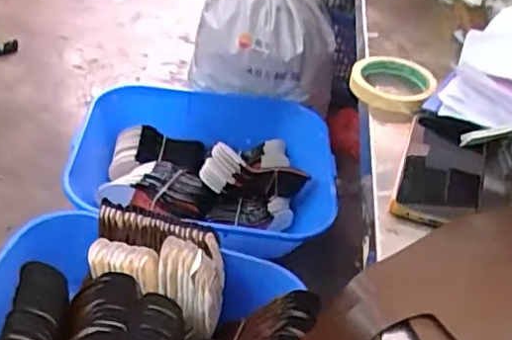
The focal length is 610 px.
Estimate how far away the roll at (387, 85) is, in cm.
69.6
